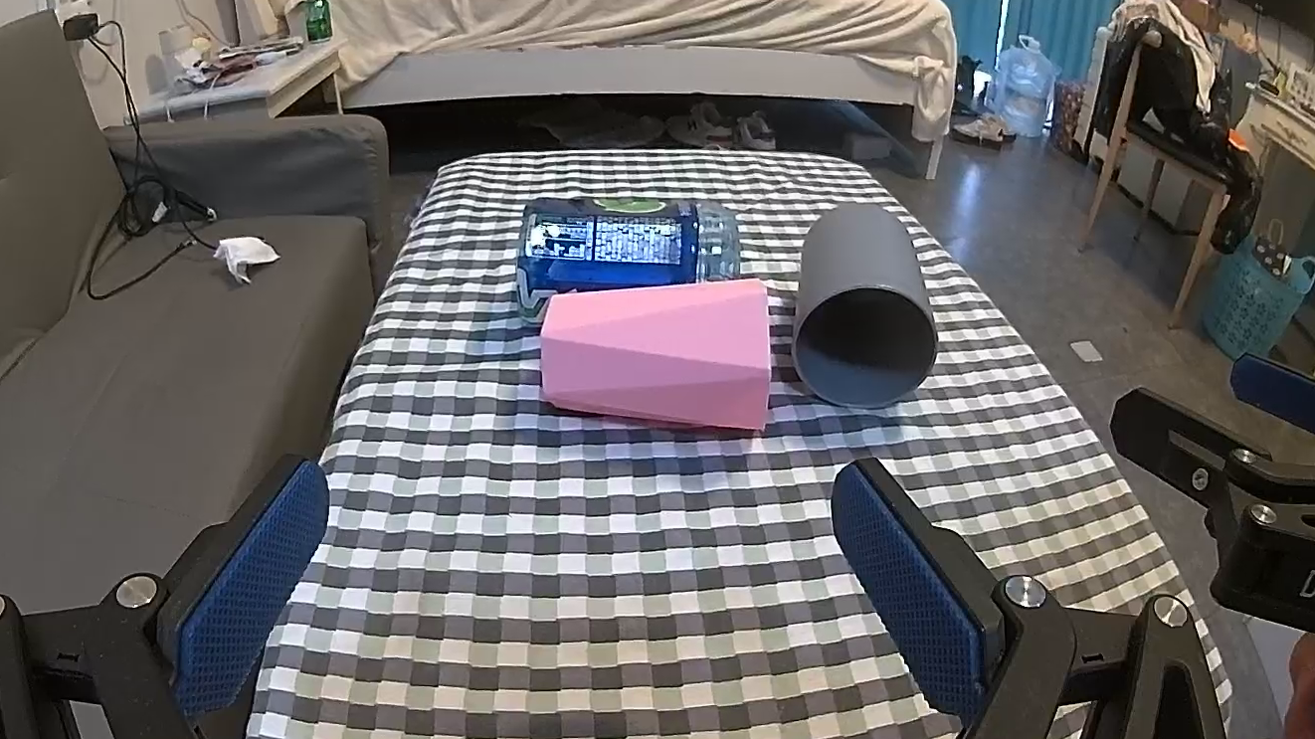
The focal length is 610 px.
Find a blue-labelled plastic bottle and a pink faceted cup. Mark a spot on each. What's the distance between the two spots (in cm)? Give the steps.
Blue-labelled plastic bottle: at (628, 244), depth ≈ 29.7 cm
Pink faceted cup: at (657, 353), depth ≈ 24.6 cm
Gap across the image ≈ 4.9 cm
Depth gap = 29.7 - 24.6 = 5.1 cm
Straight-line distance = √(gap across the image² + depth gap²) = √(4.9² + 5.1²) = 7.1 cm
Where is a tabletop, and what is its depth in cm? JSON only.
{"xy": [603, 602], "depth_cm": 20.1}
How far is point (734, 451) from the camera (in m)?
0.26
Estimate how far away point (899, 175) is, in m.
1.80
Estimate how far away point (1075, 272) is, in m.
1.33
